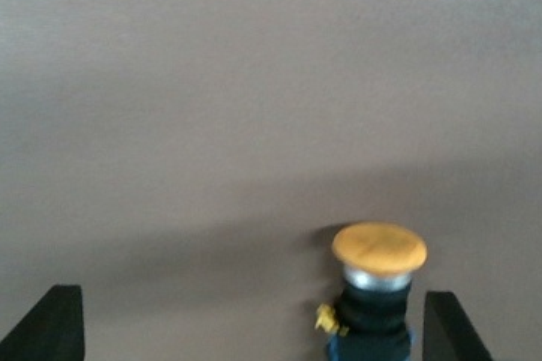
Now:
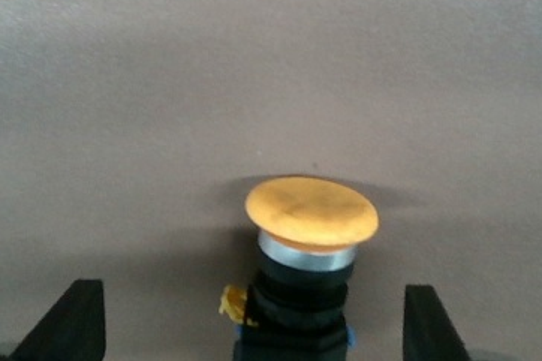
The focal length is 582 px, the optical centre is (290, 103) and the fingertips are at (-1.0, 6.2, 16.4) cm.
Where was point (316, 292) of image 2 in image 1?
[387, 306]
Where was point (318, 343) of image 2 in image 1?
[390, 341]
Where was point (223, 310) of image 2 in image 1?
[319, 324]
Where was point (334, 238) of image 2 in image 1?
[398, 267]
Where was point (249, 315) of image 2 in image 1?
[340, 324]
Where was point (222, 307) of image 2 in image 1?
[318, 321]
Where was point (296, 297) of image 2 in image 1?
[373, 310]
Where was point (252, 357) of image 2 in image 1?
[345, 354]
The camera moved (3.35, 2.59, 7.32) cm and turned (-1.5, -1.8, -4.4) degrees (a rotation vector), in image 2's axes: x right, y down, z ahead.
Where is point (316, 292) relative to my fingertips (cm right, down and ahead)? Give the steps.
Same point in image 1: (387, 306)
Lens distortion: small
Corrected for the turn = (387, 306) rotated by (1.5, 1.8, 4.4) degrees = (390, 298)
Disparity in x = 390 − 316 = 74 px
Pixels from centre = 390 − 290 = 100 px
Depth = (focal length × move right − pixels from centre × move ahead) / disparity = (582 × 3.35 − 100 × 7.32) / 74 = (1949.7 − 732) / 74 = 1217.7 / 74 = 16.5 cm
Right of the camera = (x − centre x) × depth / focal length = (316 − 290) × 16.5 / 582 = 0.7 cm
Down from the camera = (y − centre y) × depth / focal length = (292 − 103) × 16.5 / 582 = 5.4 cm
Offset = (right, down, depth) − fingertips = (0.7, 5.4, 16.5) − (-1.0, 6.2, 16.4) = (1.7, -0.8, 0.1) cm
Between the fingers? yes
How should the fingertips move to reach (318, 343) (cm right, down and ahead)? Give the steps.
Same point in image 1: (390, 341)
Lens distortion: small
Corrected for the turn = (390, 341) rotated by (1.5, 1.8, 4.4) degrees = (390, 332)
Disparity in x = 390 − 318 = 72 px
Pixels from centre = 390 − 290 = 100 px
Depth = (focal length × move right − pixels from centre × move ahead) / disparity = (582 × 3.35 − 100 × 7.32) / 72 = (1949.7 − 732) / 72 = 1217.7 / 72 = 16.9 cm
Right of the camera = (x − centre x) × depth / focal length = (318 − 290) × 16.9 / 582 = 0.8 cm
Down from the camera = (y − centre y) × depth / focal length = (343 − 103) × 16.9 / 582 = 7.0 cm
Offset = (right, down, depth) − fingertips = (0.8, 7.0, 16.9) − (-1.0, 6.2, 16.4) = (1.8, 0.8, 0.5) cm
Between the fingers? yes
